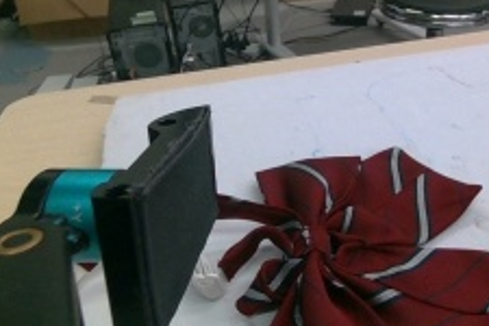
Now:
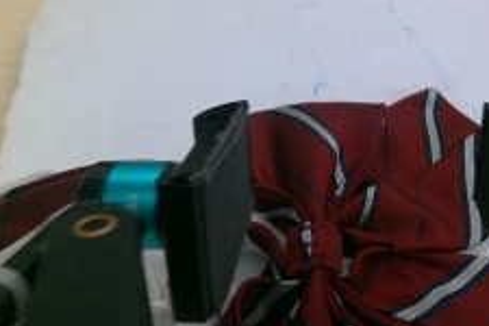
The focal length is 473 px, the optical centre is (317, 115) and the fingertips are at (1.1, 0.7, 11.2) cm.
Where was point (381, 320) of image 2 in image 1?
[355, 280]
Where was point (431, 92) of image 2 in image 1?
[395, 149]
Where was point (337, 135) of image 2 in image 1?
[328, 177]
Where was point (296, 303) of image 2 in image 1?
[300, 273]
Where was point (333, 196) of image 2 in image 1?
[323, 212]
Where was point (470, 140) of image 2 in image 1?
[421, 178]
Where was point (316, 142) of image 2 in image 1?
[313, 182]
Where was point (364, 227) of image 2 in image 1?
[347, 232]
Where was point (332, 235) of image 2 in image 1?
[323, 234]
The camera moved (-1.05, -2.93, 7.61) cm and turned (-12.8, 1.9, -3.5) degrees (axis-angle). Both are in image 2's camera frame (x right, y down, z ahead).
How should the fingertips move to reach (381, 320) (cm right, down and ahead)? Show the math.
Same point in image 1: (355, 280)
Lens distortion: small
Corrected for the turn = (355, 280) rotated by (12.8, -1.9, 3.5) degrees = (331, 170)
Disparity in y = 170 - 320 = -150 px
Pixels from centre = 170 - 115 = 55 px
Depth = (focal length * move down - pixels from centre * move ahead) / disparity = (473 * (-2.93) - 55 * 7.61) / (-150) = (-1385.89 - 418.55) / (-150) = -1804.44 / (-150) = 12.0 cm
Right of the camera = (x - centre x) * depth / focal length = (381 - 317) * 12.0 / 473 = 1.6 cm
Down from the camera = (y - centre y) * depth / focal length = (320 - 115) * 12.0 / 473 = 5.2 cm
From the fingertips = (right, down, depth) - fingertips = (1.6, 5.2, 12.0) - (1.1, 0.7, 11.2) = (0.5, 4.5, 0.8) cm
Between the fingers? no
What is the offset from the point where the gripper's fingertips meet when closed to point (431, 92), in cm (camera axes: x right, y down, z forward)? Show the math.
Same point in image 1: (395, 149)
Lens distortion: small
Corrected for the turn = (395, 149) rotated by (12.8, -1.9, 3.5) degrees = (380, 47)
Disparity in x = 380 - 431 = -51 px
Pixels from centre = 380 - 317 = 63 px
Depth = (focal length * move right - pixels from centre * move ahead) / disparity = (473 * (-1.05) - 63 * 7.61) / (-51) = (-496.65 - 479.43) / (-51) = -976.08 / (-51) = 19.1 cm
Right of the camera = (x - centre x) * depth / focal length = (431 - 317) * 19.1 / 473 = 4.6 cm
Down from the camera = (y - centre y) * depth / focal length = (92 - 115) * 19.1 / 473 = -0.9 cm
From the fingertips = (right, down, depth) - fingertips = (4.6, -0.9, 19.1) - (1.1, 0.7, 11.2) = (3.5, -1.6, 7.9) cm
Between the fingers? no
